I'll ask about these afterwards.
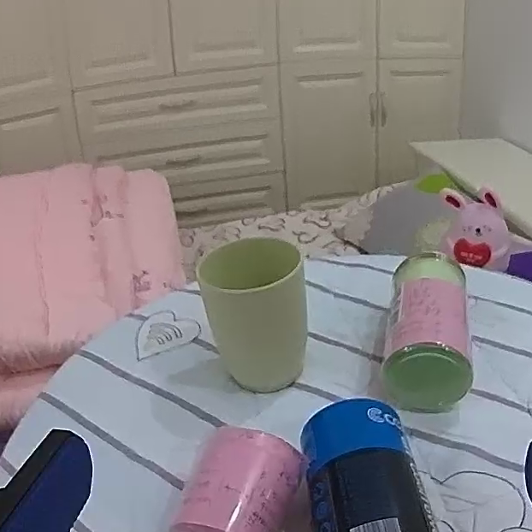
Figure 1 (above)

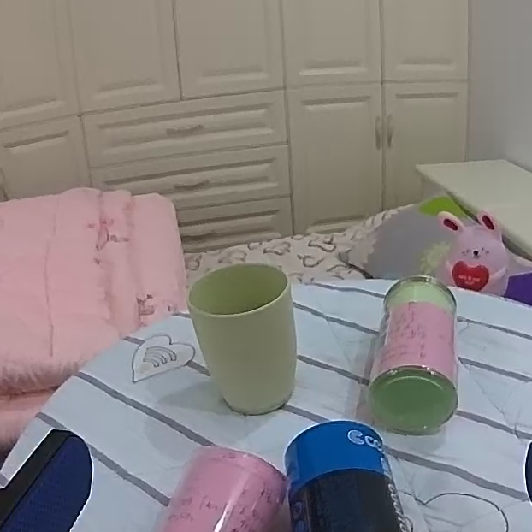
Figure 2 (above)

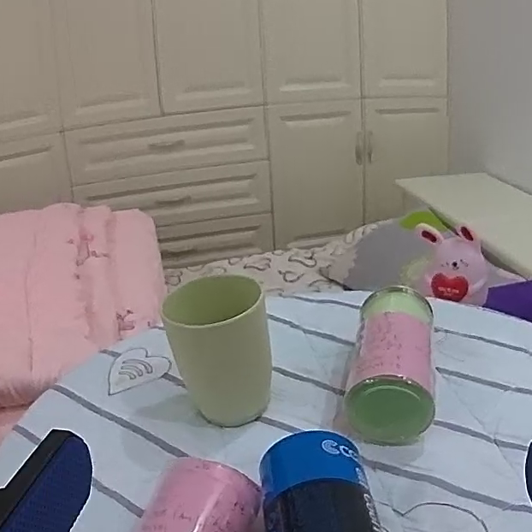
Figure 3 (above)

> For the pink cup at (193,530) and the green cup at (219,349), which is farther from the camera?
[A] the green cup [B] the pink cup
A
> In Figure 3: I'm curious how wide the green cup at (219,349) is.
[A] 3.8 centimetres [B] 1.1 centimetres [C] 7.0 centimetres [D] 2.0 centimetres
C
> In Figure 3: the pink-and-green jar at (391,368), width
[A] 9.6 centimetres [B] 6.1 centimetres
B
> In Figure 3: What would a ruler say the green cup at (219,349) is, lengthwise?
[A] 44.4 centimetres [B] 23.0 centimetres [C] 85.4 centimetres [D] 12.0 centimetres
D
